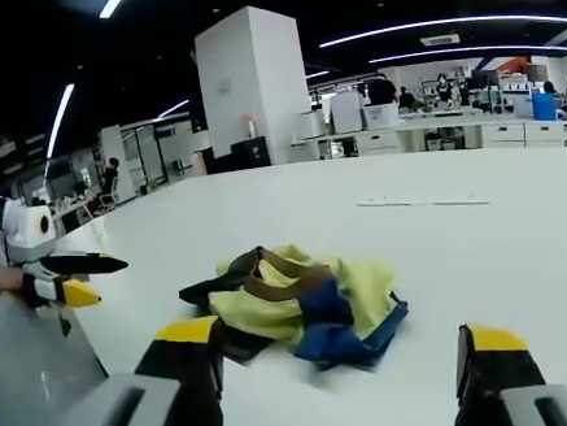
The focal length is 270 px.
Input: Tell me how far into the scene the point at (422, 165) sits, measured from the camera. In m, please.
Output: About 0.806 m.
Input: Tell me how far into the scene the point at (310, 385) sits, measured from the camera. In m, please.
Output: About 0.209 m.
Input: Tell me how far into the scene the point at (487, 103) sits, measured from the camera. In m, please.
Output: About 4.029 m.
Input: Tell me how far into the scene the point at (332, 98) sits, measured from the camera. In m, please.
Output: About 2.450 m.
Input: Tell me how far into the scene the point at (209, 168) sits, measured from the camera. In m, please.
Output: About 3.559 m.
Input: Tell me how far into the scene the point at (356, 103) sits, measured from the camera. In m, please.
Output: About 2.356 m.
